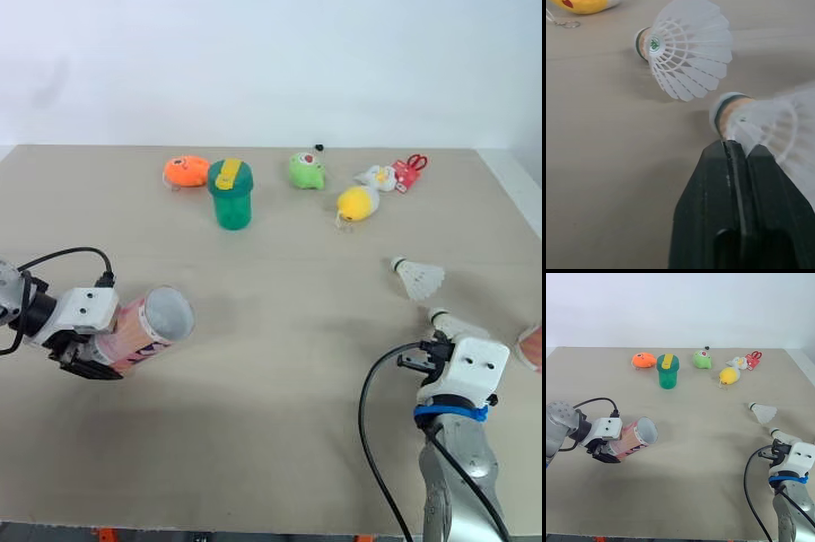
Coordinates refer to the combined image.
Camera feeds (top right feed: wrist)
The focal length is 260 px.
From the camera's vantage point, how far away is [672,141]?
14.3 cm

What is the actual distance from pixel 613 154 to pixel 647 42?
3.36 inches

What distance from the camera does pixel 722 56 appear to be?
0.18 meters

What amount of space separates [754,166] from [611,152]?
0.08 metres

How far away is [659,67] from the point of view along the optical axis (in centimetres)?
17.4

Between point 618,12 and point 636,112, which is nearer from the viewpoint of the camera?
point 636,112

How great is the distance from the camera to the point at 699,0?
0.500 ft

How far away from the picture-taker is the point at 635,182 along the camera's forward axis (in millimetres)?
115

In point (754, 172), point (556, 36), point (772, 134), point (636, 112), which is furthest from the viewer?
point (556, 36)

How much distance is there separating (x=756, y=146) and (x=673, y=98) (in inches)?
3.78

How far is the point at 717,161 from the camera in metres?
0.07

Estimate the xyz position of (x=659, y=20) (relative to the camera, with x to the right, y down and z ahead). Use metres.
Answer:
(-0.014, -0.074, 0.172)

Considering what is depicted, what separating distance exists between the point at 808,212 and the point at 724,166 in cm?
2.4

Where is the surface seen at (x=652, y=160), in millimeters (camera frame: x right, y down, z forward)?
(-13, 12, 128)

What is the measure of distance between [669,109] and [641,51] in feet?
0.22

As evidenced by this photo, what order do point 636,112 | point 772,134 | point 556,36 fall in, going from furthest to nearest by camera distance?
point 556,36 → point 636,112 → point 772,134

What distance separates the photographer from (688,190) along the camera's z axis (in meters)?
0.07

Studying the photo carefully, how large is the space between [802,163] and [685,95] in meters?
0.09

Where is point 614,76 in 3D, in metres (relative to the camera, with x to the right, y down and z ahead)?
(-0.047, -0.043, 0.198)

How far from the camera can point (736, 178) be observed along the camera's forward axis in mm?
68

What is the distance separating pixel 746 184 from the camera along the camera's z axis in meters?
0.07

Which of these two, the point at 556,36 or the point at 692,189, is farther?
the point at 556,36
